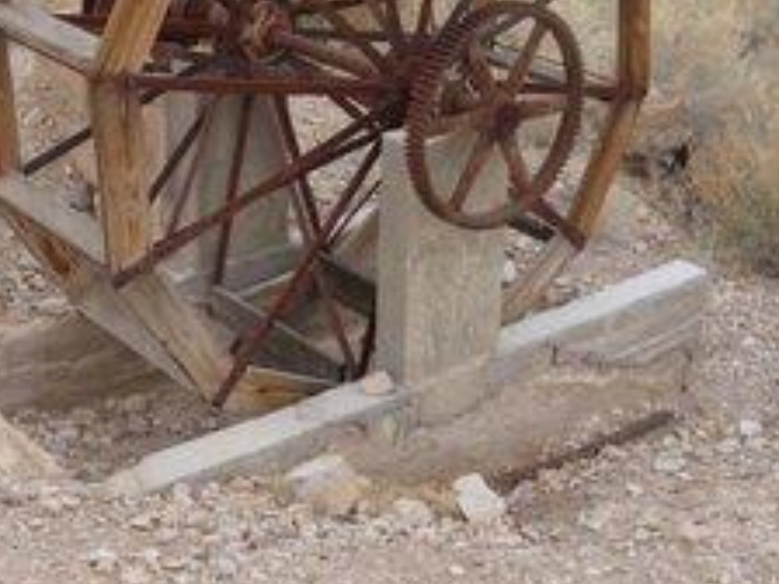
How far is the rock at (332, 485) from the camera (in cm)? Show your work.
Endpoints: (287, 482), (369, 482)
Real size ≈ 23.2 cm
Apparent size = 369 − 287 = 82 px
Focal length ≈ 1640 px
Distance = focal length × real size ÷ apparent size = 1640 × 23.2 ÷ 82 = 464.0 cm
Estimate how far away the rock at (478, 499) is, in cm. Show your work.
Endpoints: (451, 499), (505, 499)
Real size ≈ 15.5 cm
Apparent size = 505 − 451 = 54 px
Distance = focal length × real size ÷ apparent size = 1640 × 15.5 ÷ 54 = 470.7 cm
